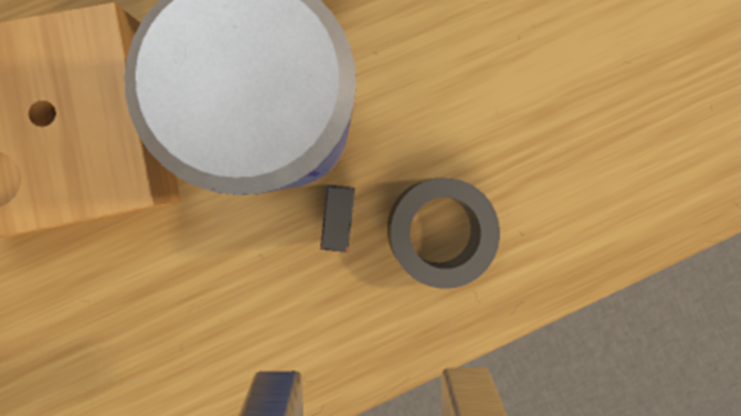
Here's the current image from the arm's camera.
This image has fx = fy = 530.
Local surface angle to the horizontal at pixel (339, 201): 0°
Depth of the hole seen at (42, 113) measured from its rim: 0.014m
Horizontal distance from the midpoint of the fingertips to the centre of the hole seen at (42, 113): 0.155m
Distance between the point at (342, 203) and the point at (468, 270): 0.072m
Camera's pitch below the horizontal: 85°
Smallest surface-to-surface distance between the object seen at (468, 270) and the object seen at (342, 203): 0.019m
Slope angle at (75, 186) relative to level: 0°
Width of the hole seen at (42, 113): 0.011m
